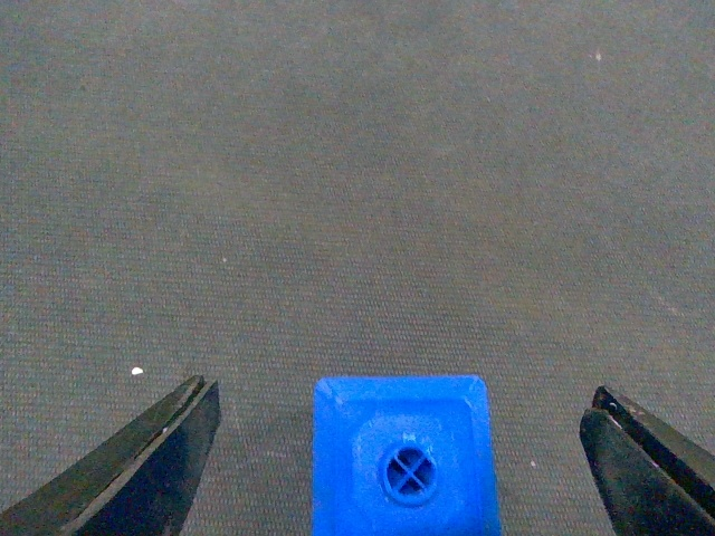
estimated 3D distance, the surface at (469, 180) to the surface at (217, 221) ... 0.123 meters.
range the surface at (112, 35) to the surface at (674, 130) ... 0.315 meters.
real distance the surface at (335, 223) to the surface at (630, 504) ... 0.156 meters.
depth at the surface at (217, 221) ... 0.206 meters.
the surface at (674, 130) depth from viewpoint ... 0.244 meters.
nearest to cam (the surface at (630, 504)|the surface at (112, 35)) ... The surface at (630, 504).
